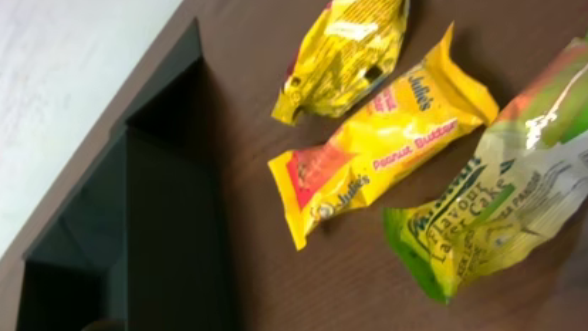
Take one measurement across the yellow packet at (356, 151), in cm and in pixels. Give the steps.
Actual size: about 11.5 cm
Endpoints: (283, 202), (468, 75)
Size in pixels = sqrt((468 - 283)^2 + (202 - 75)^2) = 224 px
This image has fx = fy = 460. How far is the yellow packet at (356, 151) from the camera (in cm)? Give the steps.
Depth = focal length * actual size / size in pixels = 460 * 11.5 / 224 = 23.6 cm
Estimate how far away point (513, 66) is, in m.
0.205
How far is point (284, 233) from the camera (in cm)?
28.6
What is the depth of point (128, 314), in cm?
24.2
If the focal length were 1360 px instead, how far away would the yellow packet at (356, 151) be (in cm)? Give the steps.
Depth = focal length * actual size / size in pixels = 1360 * 11.5 / 224 = 69.8 cm
